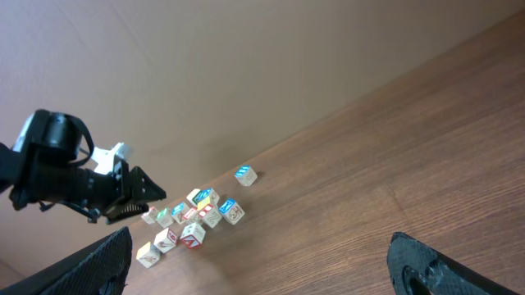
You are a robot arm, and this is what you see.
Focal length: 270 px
- Looking at this image, is the cream cube near (x=194, y=233) narrow enough for a gripper whose fingers open to 20 mm? Answer yes or no.
= No
- answer left or right: which way must the white animal cube near (x=165, y=242) move to be horizontally centred in the image?
= right
- Identify the direction, left or right, in which the whitish animal cube near (x=148, y=253) must move to be horizontally centred in the picture.
= right
